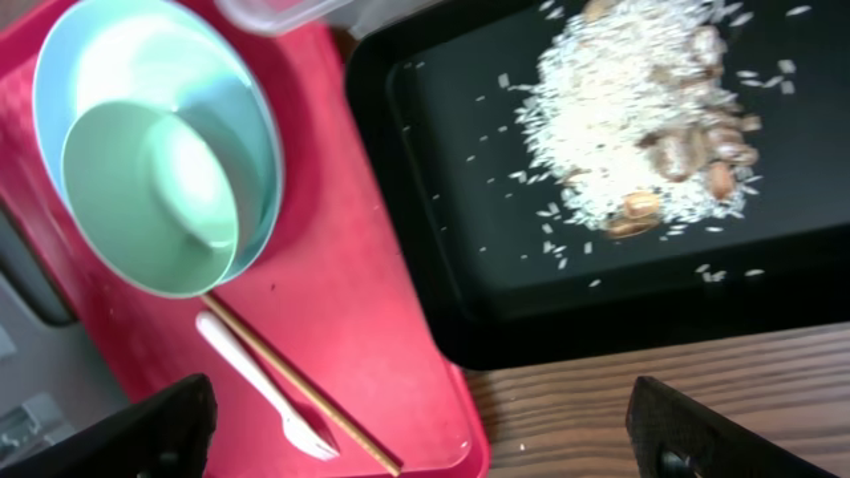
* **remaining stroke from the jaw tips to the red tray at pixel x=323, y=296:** 0.185 m
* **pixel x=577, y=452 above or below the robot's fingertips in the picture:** below
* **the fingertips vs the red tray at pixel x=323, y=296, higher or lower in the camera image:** lower
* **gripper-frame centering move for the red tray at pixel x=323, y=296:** left by 0.069 m, then down by 0.091 m
